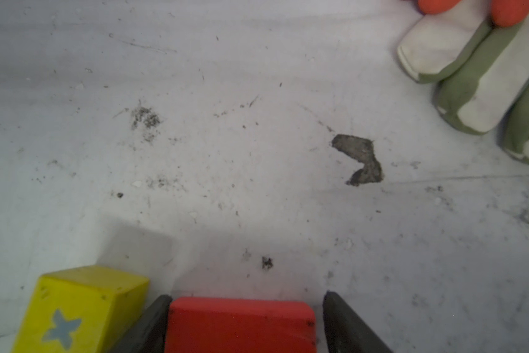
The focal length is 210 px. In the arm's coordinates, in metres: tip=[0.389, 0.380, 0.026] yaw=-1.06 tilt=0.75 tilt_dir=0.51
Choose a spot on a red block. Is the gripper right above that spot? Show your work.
Red block: pixel (239, 337)
Where the gripper would land: (244, 304)
Gap right in the picture: about -0.002 m
Gap up in the picture: about -0.009 m
Picture right, in the arm's axes = (cos(yaw), sin(yaw)) = (cos(-1.06), sin(-1.06)) = (0.489, -0.872)
Picture up, in the arm's axes = (-sin(yaw), cos(yaw)) = (0.872, 0.489)
Move = gap right * picture right + gap up * picture up = -0.002 * (0.489, -0.872) + (-0.009) * (0.872, 0.489) = (-0.009, -0.003) m
New position = tip + move = (0.389, 0.380) + (-0.009, -0.003) = (0.380, 0.377) m
Length of the move = sqrt((-0.009)^2 + (-0.003)^2) = 0.009 m
Lined up (within 0.02 m)? 0.009 < 0.02, so yes
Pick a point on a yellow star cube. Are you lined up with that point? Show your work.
Yellow star cube: pixel (79, 321)
Where the gripper would land: (244, 304)
Gap right in the picture: about -0.056 m
Gap up in the picture: about 0.000 m
Picture right, in the arm's axes = (cos(yaw), sin(yaw)) = (cos(-1.06), sin(-1.06)) = (0.489, -0.872)
Picture up, in the arm's axes = (-sin(yaw), cos(yaw)) = (0.872, 0.489)
Move = gap right * picture right + gap up * picture up = -0.056 * (0.489, -0.872) + 0.000 * (0.872, 0.489) = (-0.027, 0.049) m
New position = tip + move = (0.389, 0.380) + (-0.027, 0.049) = (0.362, 0.429) m
Length of the move = sqrt((-0.027)^2 + 0.049^2) = 0.056 m
Lined up (within 0.02 m)? 0.056 >= 0.02, so no
